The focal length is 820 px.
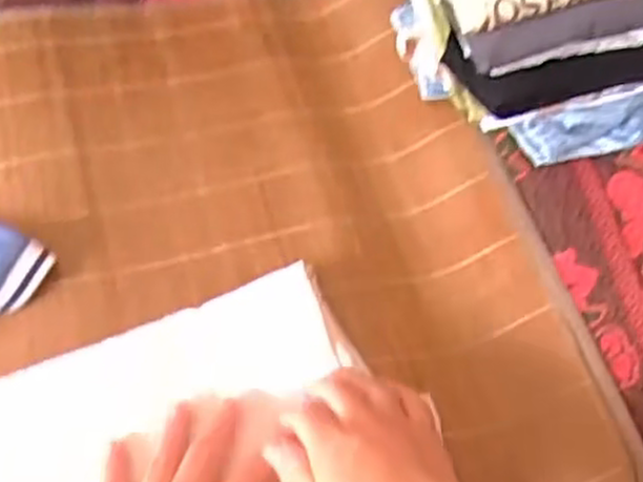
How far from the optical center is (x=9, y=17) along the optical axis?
2.498 feet

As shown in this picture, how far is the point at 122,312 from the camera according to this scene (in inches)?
24.12

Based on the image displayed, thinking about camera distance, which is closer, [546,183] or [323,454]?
[323,454]

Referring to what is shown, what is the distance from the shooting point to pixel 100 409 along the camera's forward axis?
54.2 centimetres

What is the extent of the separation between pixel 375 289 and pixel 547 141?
0.580 feet

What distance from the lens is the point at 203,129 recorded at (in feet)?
2.321

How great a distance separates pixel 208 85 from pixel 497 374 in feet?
1.182

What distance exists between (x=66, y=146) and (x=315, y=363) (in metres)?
0.291

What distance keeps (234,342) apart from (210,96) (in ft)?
0.825

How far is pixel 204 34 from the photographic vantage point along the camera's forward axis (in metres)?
0.774

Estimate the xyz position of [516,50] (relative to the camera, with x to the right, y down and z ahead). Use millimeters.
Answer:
(140, -135, 568)

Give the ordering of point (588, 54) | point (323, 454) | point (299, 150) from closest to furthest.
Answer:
point (323, 454) → point (588, 54) → point (299, 150)

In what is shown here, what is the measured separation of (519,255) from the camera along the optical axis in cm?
60.7

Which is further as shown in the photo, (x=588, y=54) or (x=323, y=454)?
(x=588, y=54)

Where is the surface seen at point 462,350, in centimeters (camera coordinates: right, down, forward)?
(10.5, 8.0, 58.6)

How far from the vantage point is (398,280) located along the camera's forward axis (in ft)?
2.040

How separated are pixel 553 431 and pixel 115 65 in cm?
48.2

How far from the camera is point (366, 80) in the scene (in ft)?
2.397

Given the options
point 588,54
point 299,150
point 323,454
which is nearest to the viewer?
point 323,454

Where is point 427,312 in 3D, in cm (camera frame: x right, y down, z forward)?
(8.1, 5.4, 60.6)

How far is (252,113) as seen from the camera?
0.716 meters

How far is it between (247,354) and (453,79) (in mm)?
274
